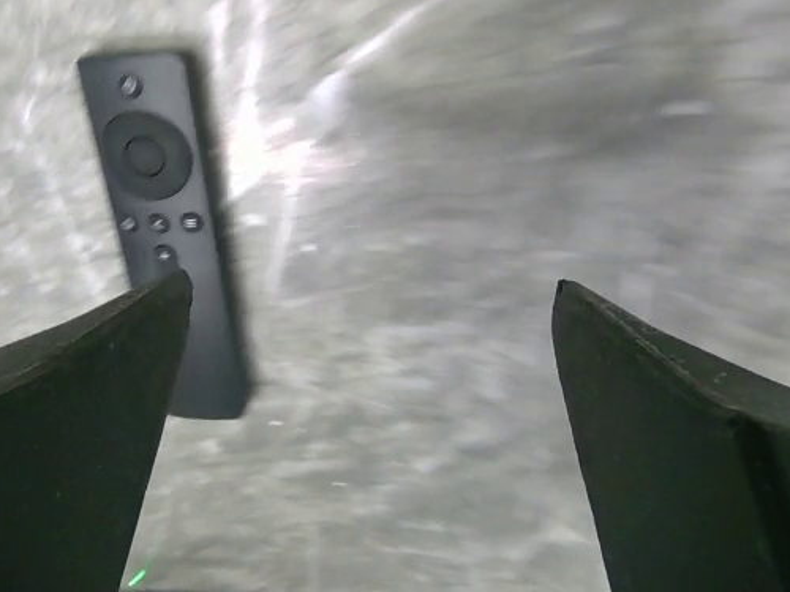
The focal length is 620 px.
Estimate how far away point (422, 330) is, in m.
0.249
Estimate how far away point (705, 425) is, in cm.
7.7
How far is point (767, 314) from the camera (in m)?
0.237
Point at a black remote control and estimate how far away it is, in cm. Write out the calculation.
Position in the image: (150, 119)
Opposite edges: (122, 245), (224, 222)
Apparent span = √((224 − 122)² + (245 − 222)²) = 105 px
Real span ≈ 3.8 cm
Distance from the camera = focal length × real span / apparent span = 620 × 3.8 / 105 = 22.4 cm
